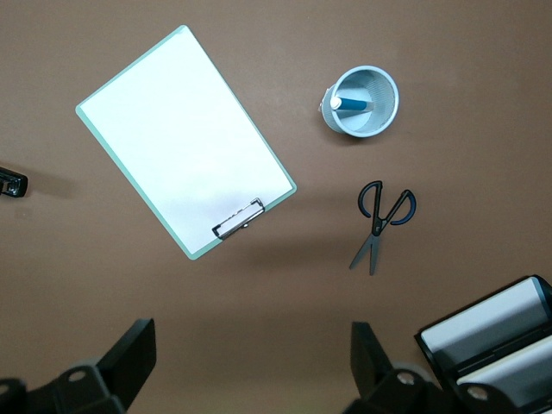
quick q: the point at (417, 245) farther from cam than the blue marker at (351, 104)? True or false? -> true
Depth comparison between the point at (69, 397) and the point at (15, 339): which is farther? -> the point at (15, 339)
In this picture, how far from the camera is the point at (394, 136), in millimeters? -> about 536 mm
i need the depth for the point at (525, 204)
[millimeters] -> about 558 mm
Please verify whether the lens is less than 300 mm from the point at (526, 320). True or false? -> false
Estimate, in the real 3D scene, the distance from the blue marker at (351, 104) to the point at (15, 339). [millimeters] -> about 713 mm
